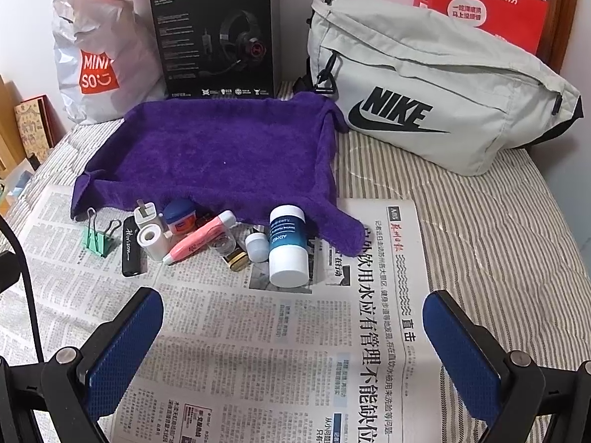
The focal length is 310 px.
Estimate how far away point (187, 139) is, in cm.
44.5
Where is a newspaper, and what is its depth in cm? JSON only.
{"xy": [263, 398], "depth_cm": 20.8}
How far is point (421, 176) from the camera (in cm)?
38.9
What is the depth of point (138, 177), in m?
0.389
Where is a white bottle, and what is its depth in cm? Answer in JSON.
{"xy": [288, 256], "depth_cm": 26.9}
